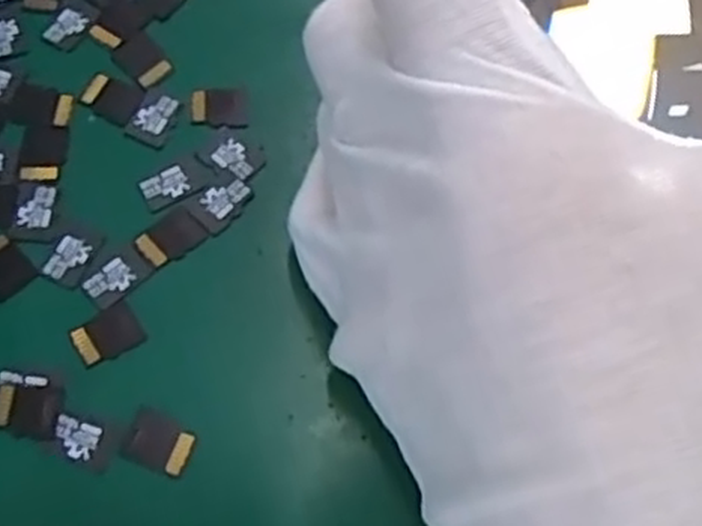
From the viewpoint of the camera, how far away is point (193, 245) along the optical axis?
20.9 centimetres

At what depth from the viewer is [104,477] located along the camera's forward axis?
0.187m

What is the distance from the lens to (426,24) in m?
0.141

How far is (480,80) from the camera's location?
138mm

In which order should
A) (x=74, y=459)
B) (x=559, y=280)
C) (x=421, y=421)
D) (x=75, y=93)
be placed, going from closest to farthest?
(x=559, y=280), (x=421, y=421), (x=74, y=459), (x=75, y=93)

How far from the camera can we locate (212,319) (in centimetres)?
20.3

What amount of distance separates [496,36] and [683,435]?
0.218ft

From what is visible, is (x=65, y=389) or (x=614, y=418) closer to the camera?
(x=614, y=418)

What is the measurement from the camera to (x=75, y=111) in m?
0.222

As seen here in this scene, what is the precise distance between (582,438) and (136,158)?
13.2 cm

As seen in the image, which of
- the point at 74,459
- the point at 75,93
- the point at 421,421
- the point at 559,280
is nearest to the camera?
the point at 559,280

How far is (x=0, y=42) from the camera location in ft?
0.751

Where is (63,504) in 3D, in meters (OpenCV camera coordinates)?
(-0.060, 0.050, 0.184)

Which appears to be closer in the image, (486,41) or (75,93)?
(486,41)

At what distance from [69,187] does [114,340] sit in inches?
1.62

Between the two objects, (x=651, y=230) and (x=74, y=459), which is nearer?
(x=651, y=230)

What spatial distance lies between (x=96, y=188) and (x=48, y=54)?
4.2 cm

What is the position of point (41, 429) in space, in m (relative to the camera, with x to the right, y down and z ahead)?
(-0.067, 0.036, 0.191)

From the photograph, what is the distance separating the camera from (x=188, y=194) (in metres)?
0.214

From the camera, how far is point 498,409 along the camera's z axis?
0.142 m

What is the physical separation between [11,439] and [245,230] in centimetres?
7.0

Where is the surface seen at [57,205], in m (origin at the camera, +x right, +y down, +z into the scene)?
(-0.070, -0.014, 0.212)

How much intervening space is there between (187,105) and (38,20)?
1.89 inches
